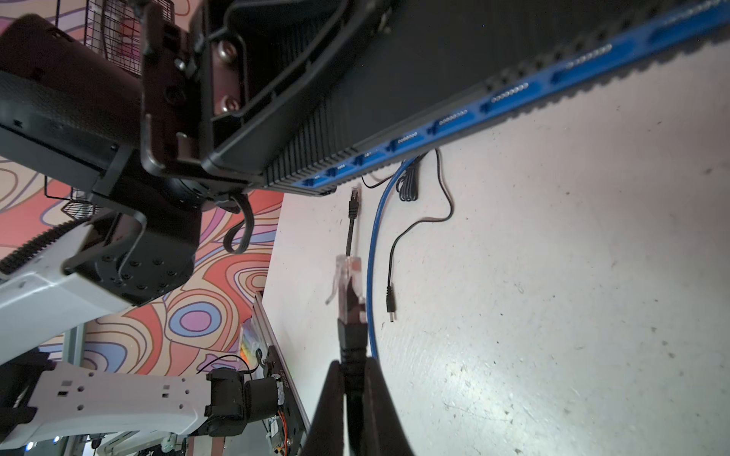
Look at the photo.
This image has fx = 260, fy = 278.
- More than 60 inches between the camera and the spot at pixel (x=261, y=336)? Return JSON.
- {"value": false}
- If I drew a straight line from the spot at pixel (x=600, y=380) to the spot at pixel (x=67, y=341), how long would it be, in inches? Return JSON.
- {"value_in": 34.9}
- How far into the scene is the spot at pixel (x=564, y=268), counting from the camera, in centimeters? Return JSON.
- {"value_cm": 16.3}
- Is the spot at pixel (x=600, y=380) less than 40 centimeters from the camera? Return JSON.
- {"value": true}
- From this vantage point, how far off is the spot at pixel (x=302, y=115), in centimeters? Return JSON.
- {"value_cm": 9.2}
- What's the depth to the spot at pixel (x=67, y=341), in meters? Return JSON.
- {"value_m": 0.562}
